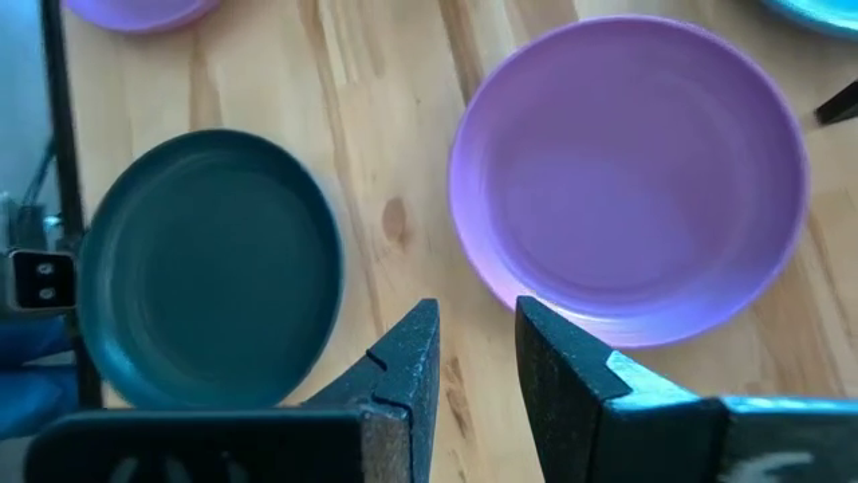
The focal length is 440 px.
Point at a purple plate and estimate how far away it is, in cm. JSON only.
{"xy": [630, 213], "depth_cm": 27.2}
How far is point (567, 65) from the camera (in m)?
0.276
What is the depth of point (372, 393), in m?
0.061
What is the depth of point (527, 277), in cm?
27.3
